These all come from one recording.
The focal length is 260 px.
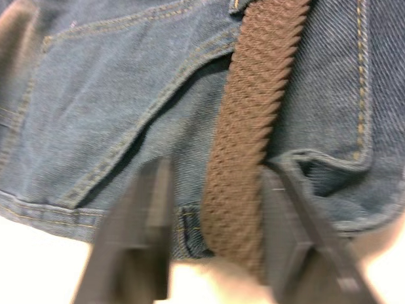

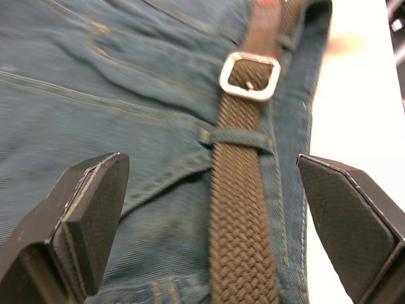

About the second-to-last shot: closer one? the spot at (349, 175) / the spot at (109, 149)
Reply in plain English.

Should be the spot at (349, 175).

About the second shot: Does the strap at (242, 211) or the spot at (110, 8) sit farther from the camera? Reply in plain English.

The spot at (110, 8) is deeper.

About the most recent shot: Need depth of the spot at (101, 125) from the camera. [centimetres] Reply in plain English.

Roughly 17.7 cm from the viewpoint.

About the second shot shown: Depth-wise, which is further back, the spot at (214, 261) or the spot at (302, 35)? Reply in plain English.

That's the spot at (302, 35).

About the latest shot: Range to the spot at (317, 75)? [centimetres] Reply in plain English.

Somewhere near 23.3 cm.

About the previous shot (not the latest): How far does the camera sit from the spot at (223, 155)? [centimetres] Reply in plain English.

About 10.2 cm from the camera.

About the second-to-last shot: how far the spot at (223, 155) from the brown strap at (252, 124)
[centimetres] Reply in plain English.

roughly 1.6 cm

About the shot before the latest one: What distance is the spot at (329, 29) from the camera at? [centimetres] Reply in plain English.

The spot at (329, 29) sits about 10.3 cm away.

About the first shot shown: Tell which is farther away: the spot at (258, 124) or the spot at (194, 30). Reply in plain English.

The spot at (194, 30) is deeper.

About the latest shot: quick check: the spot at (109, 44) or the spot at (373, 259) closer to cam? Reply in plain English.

The spot at (373, 259) is closer to the camera.

